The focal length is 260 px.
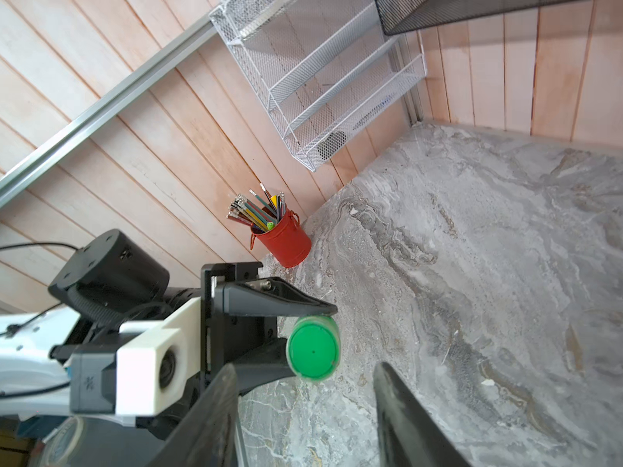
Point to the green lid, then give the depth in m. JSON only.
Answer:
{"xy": [313, 352], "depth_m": 0.160}

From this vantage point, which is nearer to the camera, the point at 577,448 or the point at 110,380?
the point at 110,380

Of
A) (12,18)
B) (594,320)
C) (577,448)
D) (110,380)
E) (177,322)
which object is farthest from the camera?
(12,18)

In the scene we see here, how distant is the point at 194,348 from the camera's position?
171mm

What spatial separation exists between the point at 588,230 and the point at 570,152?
0.160 metres

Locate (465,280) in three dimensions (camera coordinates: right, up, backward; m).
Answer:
(0.236, -0.066, -0.402)

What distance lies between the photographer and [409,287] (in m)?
0.441

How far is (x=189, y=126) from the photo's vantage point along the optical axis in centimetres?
55.8

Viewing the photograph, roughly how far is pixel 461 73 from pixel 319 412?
674mm

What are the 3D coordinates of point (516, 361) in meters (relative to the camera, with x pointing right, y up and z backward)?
(0.245, -0.142, -0.315)

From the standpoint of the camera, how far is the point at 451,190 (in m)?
0.521

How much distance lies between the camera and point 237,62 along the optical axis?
513 mm

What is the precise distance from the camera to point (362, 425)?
352mm

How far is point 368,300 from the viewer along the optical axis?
1.518ft

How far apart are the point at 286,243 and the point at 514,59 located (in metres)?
0.530

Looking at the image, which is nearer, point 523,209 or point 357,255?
point 523,209

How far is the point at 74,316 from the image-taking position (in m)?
0.255

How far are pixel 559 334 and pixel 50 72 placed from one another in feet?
2.760
